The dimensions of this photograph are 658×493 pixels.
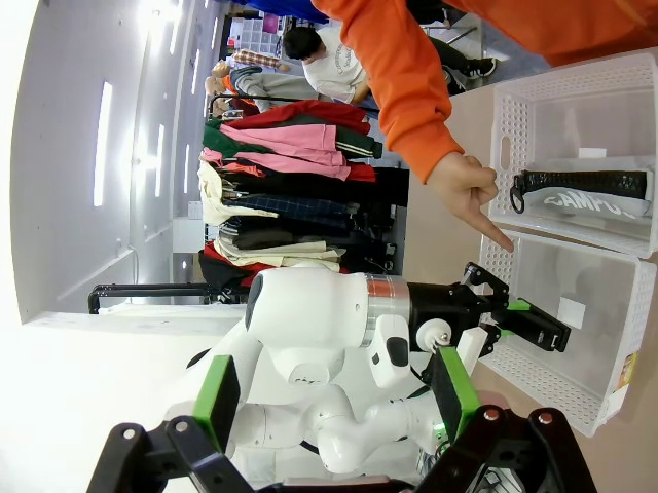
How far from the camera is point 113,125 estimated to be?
2.990m

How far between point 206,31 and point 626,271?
6.147 m

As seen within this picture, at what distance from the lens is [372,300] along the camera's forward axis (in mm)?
390

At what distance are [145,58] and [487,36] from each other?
138.32 inches

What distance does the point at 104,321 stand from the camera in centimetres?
179.3

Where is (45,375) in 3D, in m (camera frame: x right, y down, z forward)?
(-1.588, 0.689, 1.568)

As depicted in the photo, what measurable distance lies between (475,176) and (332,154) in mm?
1460

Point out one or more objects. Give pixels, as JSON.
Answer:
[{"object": "pouch", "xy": [585, 195]}]

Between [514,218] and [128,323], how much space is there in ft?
6.441

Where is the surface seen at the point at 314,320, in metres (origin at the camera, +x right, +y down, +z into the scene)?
(-0.017, 0.071, 0.383)

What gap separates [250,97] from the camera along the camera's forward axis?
206.5cm

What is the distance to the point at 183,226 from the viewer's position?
209.45 inches

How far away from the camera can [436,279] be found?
833 mm

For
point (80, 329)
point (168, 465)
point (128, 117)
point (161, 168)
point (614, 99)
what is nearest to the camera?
point (168, 465)

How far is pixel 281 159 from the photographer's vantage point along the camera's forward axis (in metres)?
1.765

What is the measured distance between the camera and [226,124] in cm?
178.3

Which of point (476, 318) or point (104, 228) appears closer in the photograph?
point (476, 318)

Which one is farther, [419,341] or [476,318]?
[476,318]
